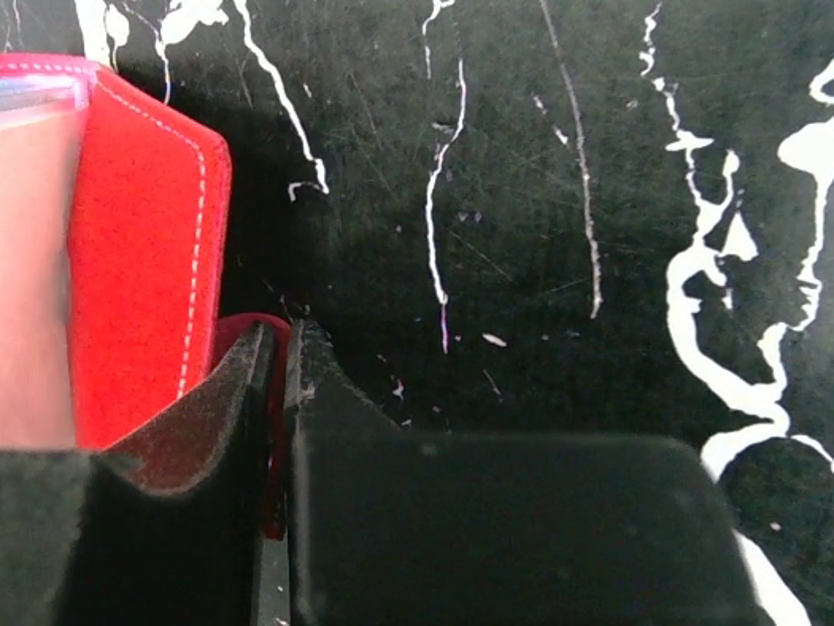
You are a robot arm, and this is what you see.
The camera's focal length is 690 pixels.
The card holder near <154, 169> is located 4.6 cm from the end effector's fingertips.
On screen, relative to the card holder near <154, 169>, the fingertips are lower.
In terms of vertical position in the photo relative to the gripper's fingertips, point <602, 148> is further up.
